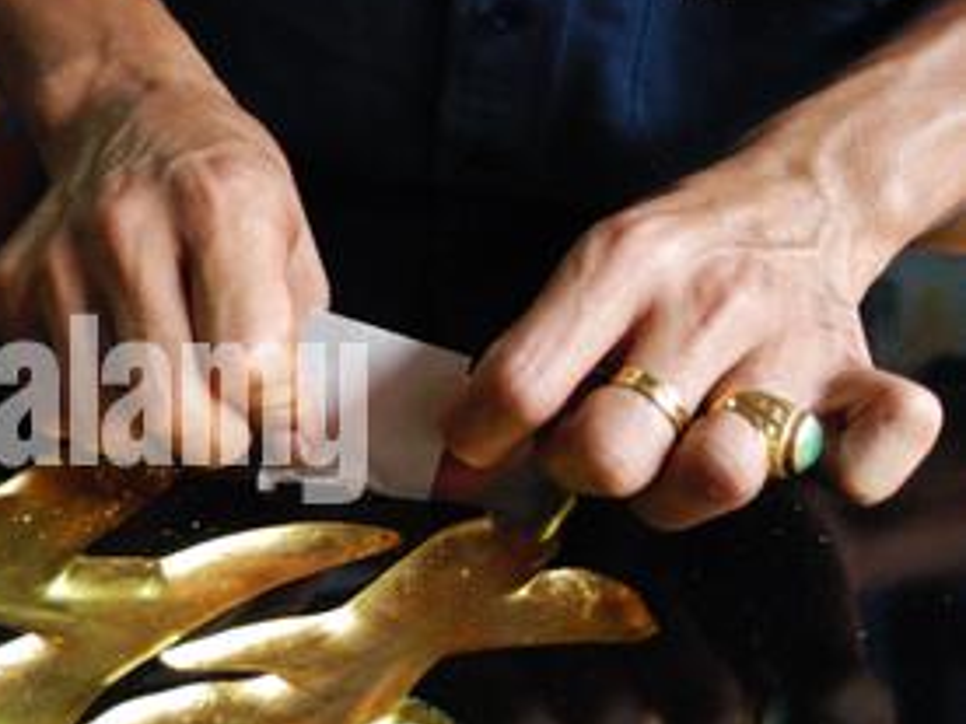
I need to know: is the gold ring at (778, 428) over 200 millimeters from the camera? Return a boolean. true
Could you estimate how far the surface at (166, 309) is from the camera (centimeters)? 60.2
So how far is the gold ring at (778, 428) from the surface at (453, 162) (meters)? 0.184
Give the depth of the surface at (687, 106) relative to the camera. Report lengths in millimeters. 710
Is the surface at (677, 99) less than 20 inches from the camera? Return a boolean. false
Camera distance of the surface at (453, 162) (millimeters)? 730
